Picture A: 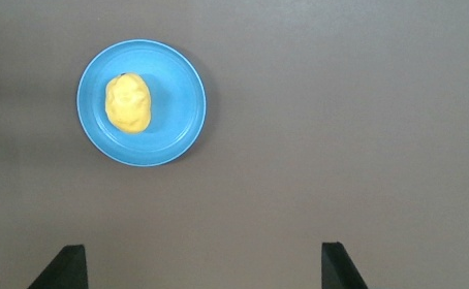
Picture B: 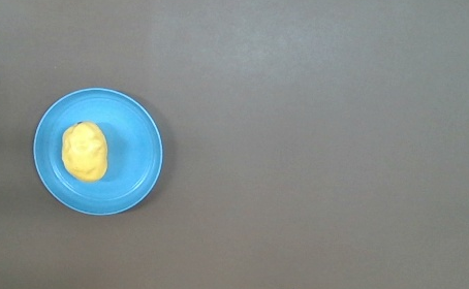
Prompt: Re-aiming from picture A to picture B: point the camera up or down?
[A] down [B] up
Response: B

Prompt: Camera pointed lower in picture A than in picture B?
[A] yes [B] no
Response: A

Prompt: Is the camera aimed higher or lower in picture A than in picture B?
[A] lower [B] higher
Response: A

